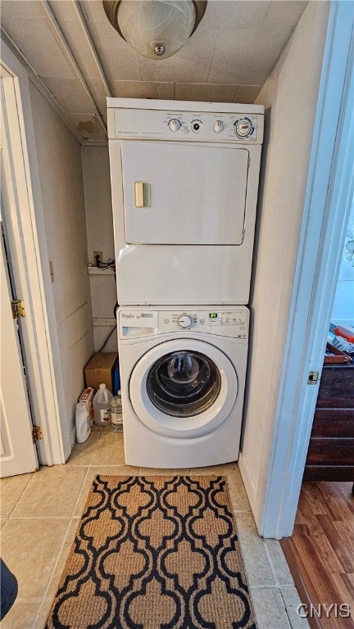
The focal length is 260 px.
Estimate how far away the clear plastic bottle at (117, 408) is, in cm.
195.4
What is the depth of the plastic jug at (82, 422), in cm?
182.7
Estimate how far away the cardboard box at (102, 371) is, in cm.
210.9
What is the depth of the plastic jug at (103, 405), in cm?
201.4
